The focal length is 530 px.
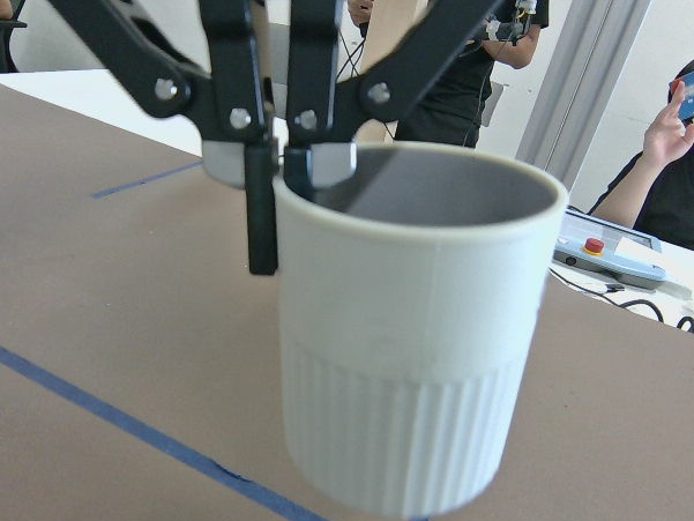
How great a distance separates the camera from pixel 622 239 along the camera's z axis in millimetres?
979

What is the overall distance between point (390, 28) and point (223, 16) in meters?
1.10

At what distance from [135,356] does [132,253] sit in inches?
5.46

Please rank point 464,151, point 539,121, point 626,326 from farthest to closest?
point 626,326, point 539,121, point 464,151

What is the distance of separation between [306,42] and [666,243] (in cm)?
125.2

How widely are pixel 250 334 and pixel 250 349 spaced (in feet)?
0.06

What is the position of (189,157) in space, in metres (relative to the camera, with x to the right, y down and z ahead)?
(-0.203, -0.133, 0.694)

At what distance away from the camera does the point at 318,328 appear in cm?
13.1

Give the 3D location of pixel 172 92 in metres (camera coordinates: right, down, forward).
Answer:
(-0.042, -0.041, 0.131)

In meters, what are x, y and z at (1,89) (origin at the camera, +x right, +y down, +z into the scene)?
(-0.507, -0.251, 0.787)

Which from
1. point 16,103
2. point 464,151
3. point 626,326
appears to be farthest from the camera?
point 16,103

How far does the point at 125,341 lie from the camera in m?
0.36

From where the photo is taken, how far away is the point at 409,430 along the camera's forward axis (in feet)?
0.44

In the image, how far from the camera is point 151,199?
0.56 meters

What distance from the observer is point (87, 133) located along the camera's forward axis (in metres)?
0.70

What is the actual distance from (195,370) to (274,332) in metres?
0.07

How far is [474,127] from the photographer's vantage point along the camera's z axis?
1522 mm

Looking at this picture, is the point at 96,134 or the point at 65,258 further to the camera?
the point at 96,134

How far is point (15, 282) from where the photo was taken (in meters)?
0.39

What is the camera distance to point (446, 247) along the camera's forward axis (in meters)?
0.11

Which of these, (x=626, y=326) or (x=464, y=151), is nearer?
(x=464, y=151)

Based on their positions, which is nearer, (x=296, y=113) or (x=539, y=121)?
(x=296, y=113)

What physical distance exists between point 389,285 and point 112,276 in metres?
0.36
